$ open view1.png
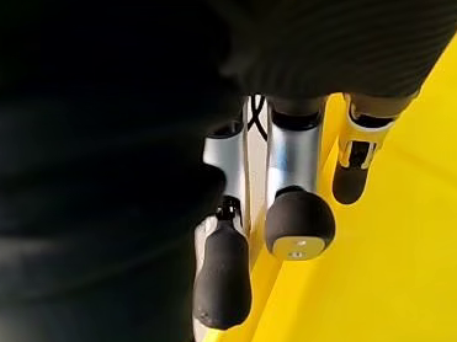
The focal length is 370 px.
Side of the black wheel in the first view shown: right.
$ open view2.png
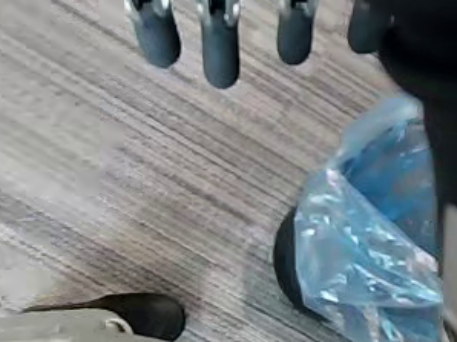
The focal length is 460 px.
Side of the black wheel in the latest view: left.
